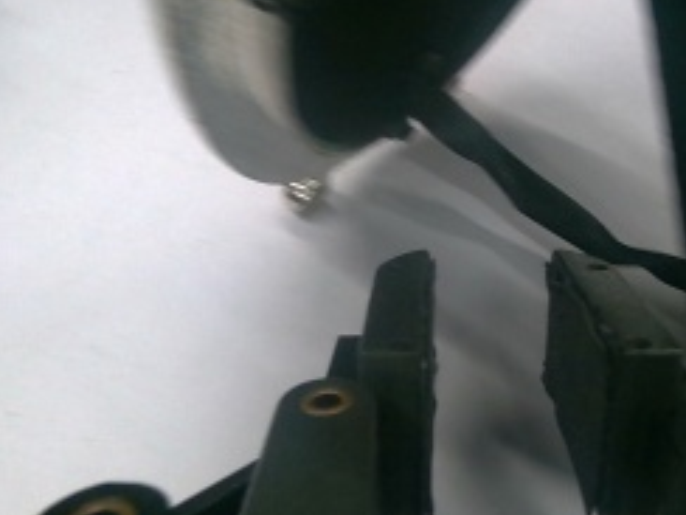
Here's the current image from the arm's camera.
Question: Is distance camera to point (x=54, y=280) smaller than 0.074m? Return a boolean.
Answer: false

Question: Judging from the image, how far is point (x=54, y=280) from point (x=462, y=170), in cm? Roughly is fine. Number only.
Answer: 11

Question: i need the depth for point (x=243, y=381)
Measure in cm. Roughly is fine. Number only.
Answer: 14

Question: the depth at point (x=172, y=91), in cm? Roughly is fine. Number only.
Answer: 21

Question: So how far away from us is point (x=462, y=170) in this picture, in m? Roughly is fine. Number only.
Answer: 0.17

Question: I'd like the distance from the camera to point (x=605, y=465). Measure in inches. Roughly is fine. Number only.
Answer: 3

